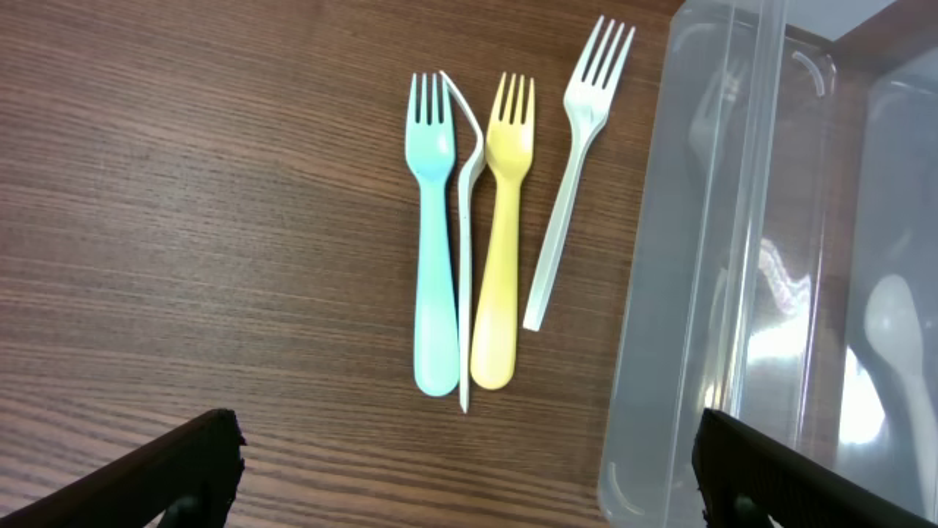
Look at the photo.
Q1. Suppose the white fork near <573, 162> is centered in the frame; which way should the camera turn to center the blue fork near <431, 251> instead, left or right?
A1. left

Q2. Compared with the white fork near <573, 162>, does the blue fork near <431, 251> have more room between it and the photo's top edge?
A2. yes

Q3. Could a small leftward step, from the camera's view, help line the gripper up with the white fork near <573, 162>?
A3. no

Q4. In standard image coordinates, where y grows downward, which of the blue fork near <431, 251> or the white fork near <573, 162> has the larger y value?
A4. the blue fork

